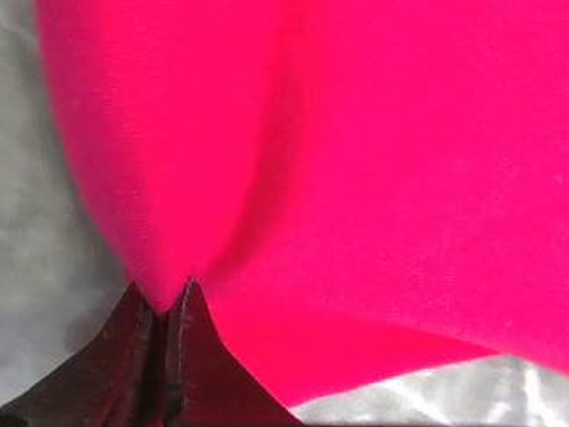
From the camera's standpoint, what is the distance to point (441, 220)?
0.17 meters

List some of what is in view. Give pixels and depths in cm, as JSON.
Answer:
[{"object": "cloth", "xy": [439, 57], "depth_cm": 15.0}]

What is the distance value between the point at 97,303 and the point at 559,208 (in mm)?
113

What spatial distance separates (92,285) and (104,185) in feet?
0.08

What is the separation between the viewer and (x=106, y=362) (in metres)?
0.09

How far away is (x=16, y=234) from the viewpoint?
13.6cm

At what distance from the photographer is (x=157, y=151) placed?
13.6cm

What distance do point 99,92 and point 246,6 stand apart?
0.03 m

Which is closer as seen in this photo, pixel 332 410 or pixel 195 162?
pixel 195 162

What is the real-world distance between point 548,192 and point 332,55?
67 mm

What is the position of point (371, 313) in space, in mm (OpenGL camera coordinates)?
(21, -24, -172)

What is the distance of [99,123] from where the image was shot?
0.426 ft

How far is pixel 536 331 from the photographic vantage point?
0.20 metres

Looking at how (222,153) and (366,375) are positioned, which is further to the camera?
(366,375)

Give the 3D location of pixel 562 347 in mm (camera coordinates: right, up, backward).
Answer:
(76, -37, -203)

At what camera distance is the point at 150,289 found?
0.14 meters

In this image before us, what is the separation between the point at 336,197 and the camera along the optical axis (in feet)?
0.51

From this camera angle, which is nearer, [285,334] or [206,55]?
[206,55]
